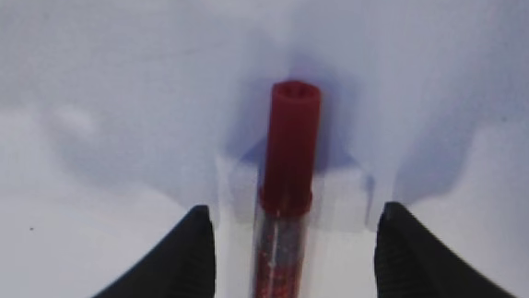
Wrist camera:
The lateral move that lines the hand up with the red glitter colored glue tube at (284, 232) is 0.002 meters to the left.
The red glitter colored glue tube at (284, 232) lies at roughly 0.116 meters from the camera.
